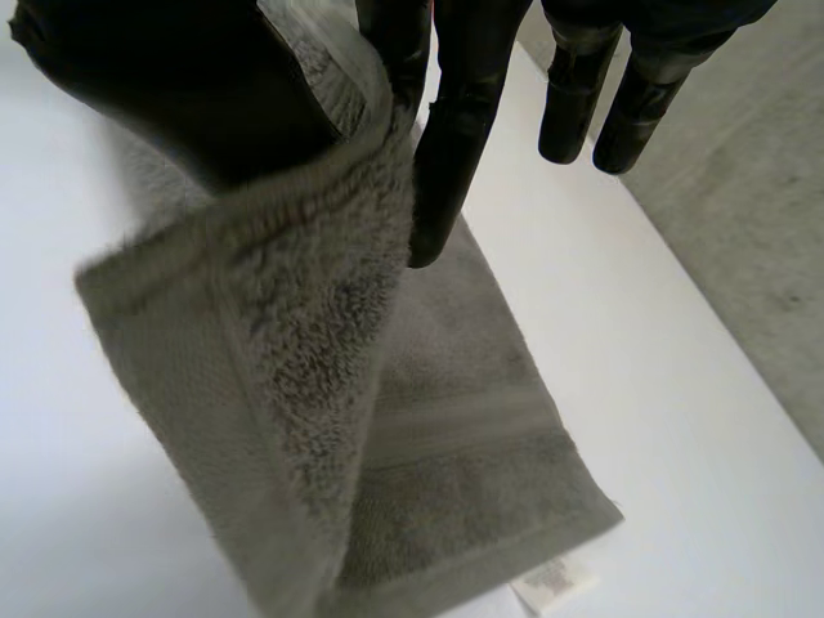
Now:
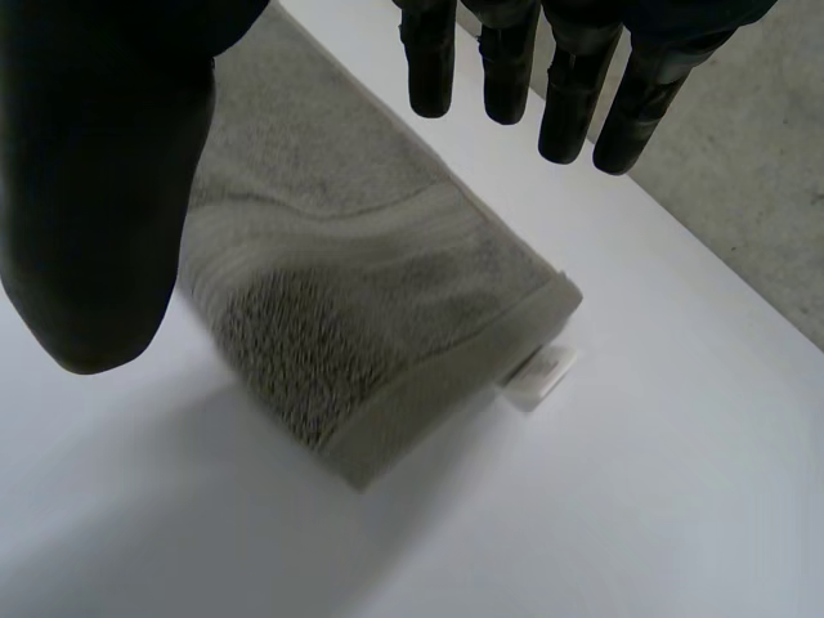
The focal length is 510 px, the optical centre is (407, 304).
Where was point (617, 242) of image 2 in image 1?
[705, 446]
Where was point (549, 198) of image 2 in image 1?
[644, 386]
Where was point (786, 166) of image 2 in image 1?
out of view
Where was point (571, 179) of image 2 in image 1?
[677, 365]
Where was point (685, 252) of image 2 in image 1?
[790, 469]
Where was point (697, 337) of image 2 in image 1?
[762, 578]
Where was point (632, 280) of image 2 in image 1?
[707, 493]
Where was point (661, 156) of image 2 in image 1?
[792, 357]
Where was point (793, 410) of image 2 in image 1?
out of view
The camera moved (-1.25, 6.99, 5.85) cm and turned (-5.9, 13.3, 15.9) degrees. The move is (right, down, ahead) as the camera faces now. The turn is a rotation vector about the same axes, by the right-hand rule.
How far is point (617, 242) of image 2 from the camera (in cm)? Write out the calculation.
Same point in image 1: (705, 446)
Lens distortion: small
With the camera's turn undone = (705, 446) rotated by (5.9, -13.3, -15.9) degrees = (578, 319)
Shift in y = 319 - 242 = 77 px
Pixels from centre = 319 - 304 = 15 px
Depth = (focal length · move down - pixels from centre · move ahead) / shift = (510 · 6.99 - 15 · 5.85) / 77 = (3564.9 - 87.75) / 77 = 3477.15 / 77 = 45.2 cm
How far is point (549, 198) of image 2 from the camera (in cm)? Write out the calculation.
Same point in image 1: (644, 386)
Lens distortion: small
With the camera's turn undone = (644, 386) rotated by (5.9, -13.3, -15.9) degrees = (517, 282)
Shift in y = 282 - 198 = 84 px
Pixels from centre = 282 - 304 = -22 px
Depth = (focal length · move down - pixels from centre · move ahead) / shift = (510 · 6.99 - (-22) · 5.85) / 84 = (3564.9 - (-128.7)) / 84 = 3693.6 / 84 = 44.0 cm
